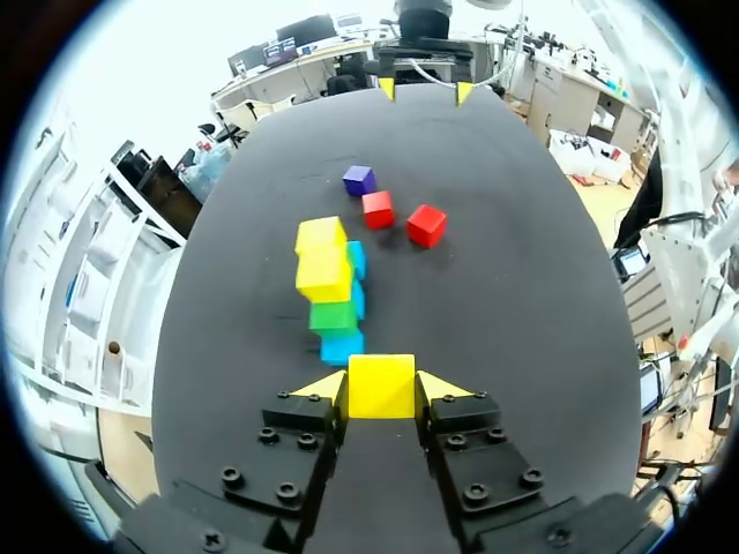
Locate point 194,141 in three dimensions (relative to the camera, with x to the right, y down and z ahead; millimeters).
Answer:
(-1631, -1237, 1379)

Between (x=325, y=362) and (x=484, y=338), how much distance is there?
0.157 meters

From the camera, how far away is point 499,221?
271 mm

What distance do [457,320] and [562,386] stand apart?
0.449ft

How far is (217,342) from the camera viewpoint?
9.90 inches

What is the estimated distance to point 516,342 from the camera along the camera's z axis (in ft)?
0.680

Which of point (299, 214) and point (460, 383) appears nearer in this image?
point (460, 383)

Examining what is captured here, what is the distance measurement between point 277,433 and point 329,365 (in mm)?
162

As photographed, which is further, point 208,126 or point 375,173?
point 208,126

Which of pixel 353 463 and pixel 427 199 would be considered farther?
pixel 427 199

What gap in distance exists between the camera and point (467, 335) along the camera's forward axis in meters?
0.219

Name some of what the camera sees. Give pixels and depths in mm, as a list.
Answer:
- yellow cube [380, 386]: 106 mm

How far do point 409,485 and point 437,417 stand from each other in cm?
16.6

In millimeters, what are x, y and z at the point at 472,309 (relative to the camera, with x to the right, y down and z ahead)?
(92, 27, 229)

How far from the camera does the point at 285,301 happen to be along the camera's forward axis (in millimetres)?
263

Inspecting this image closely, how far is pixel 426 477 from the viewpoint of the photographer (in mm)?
165

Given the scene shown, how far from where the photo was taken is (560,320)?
20.6 centimetres

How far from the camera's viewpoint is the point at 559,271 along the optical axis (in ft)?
0.753
